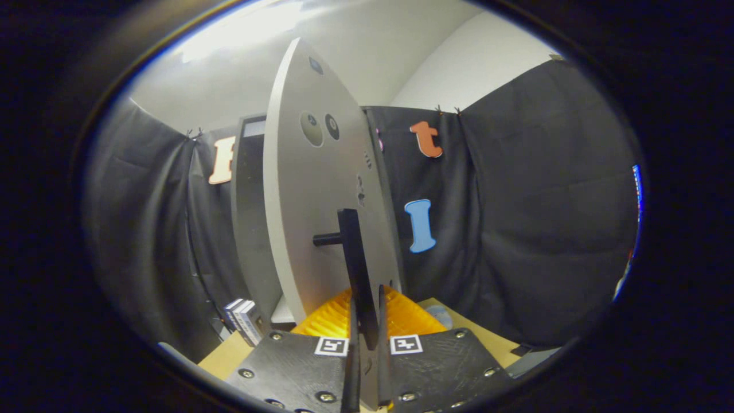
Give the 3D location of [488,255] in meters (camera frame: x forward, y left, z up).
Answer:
(0.418, -0.307, -0.126)

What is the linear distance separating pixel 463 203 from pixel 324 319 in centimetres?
44.3

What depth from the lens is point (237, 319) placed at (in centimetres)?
19.9

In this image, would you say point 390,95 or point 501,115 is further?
point 390,95

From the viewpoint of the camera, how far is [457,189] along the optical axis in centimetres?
43.5

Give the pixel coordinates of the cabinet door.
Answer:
[321, 195]

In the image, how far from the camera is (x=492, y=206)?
0.406 metres

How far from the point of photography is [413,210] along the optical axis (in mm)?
424

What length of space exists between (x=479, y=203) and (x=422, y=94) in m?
0.658

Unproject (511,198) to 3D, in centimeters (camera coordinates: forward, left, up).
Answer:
(35.0, -32.4, 4.1)

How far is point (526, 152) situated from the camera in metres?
0.282

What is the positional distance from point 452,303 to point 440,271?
5.27 inches

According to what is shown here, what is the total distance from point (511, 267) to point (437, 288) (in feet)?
0.674

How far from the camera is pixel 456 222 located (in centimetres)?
43.4

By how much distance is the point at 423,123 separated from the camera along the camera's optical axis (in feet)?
1.392

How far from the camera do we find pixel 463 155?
1.442ft

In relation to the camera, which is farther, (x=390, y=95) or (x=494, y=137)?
(x=390, y=95)
